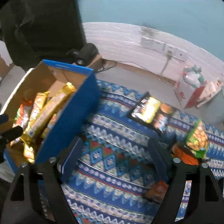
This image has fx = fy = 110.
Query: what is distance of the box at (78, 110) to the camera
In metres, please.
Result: 0.235 metres
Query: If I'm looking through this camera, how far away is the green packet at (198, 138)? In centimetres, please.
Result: 17.9 centimetres
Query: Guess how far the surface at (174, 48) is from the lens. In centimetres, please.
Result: 52.9 centimetres
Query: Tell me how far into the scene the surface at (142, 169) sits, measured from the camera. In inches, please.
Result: 9.0 inches
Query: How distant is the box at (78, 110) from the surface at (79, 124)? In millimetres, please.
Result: 46 millimetres
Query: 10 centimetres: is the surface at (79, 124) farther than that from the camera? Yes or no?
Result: Yes
